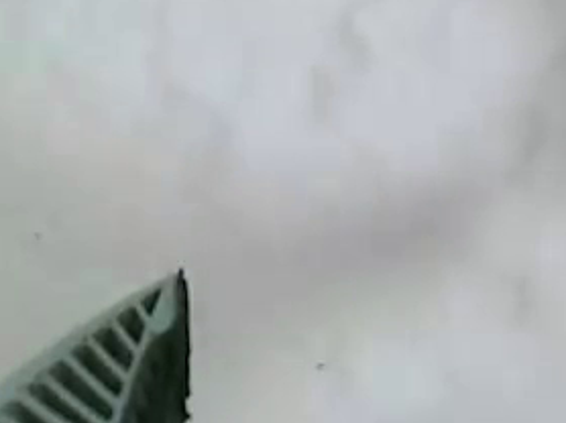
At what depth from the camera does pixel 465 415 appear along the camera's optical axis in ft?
0.529

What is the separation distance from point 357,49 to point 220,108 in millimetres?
28

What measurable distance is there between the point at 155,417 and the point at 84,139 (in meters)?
0.080

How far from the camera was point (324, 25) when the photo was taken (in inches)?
6.70

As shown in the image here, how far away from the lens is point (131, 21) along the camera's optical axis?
17.5 cm

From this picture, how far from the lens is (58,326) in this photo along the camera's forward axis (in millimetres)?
171

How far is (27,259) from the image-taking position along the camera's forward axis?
0.173 m

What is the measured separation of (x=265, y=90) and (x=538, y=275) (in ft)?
0.191

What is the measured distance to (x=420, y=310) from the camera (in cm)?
16.4

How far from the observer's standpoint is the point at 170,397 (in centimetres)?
11.3

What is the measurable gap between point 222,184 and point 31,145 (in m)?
0.038

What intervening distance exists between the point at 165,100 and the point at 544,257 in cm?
7.4

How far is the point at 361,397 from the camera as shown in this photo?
0.536 feet

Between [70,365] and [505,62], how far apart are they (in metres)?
0.099

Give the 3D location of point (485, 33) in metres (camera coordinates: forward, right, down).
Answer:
(0.166, 0.037, -0.032)

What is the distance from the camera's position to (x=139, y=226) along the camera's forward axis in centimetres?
17.1

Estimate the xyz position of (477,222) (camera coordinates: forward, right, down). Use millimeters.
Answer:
(164, 34, 2)

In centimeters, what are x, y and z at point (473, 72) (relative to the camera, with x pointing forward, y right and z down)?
(16.6, 3.4, -2.5)
